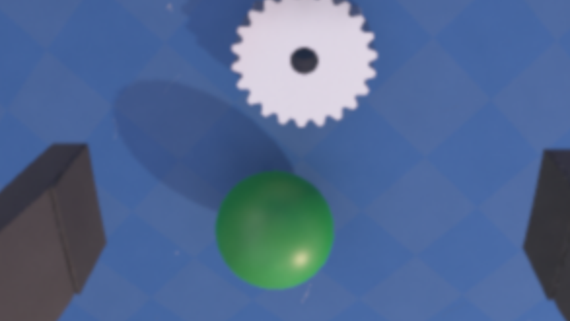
| depth of the ball near (275,230) | 18.6 centimeters. |
| the gear near (304,76) camera distance | 18.5 centimeters. |
| camera-to-point at (491,18) distance | 18.8 centimeters. |
| the point at (432,90) z distance from camera | 20.2 centimeters. |
| camera range to the point at (267,191) | 19.2 centimeters. |
| depth of the point at (569,106) | 20.1 centimeters. |
